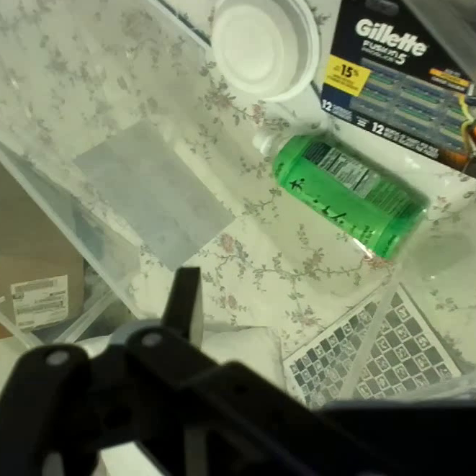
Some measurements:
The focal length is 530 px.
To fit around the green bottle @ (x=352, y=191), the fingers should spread 7.0 cm.
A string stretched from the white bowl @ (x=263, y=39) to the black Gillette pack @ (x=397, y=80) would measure 13.3 cm.
